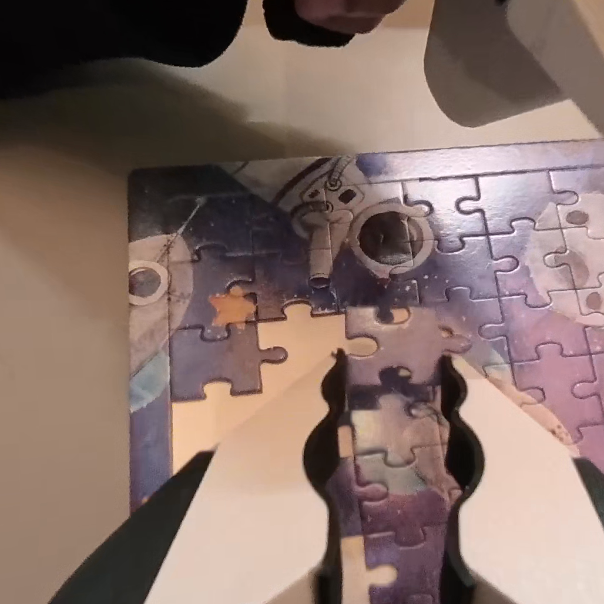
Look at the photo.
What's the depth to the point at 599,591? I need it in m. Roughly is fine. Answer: 0.05 m.
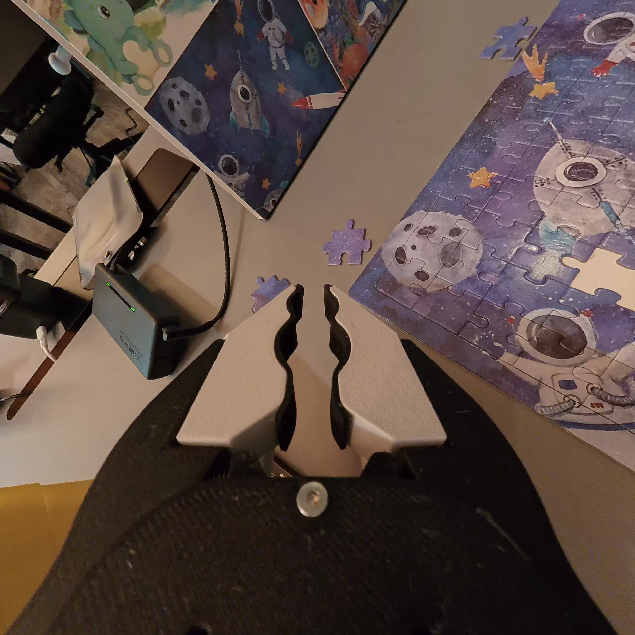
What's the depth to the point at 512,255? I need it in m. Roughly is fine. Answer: 0.16 m.
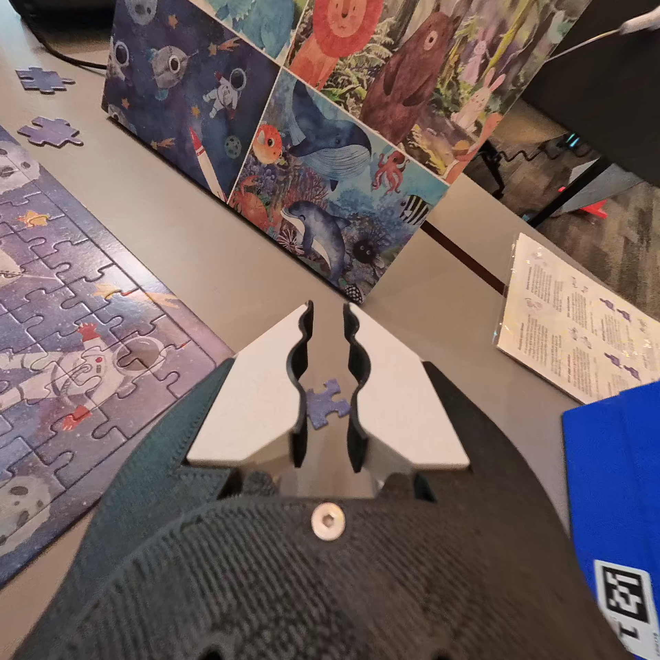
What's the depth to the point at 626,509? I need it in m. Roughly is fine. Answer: 0.18 m.
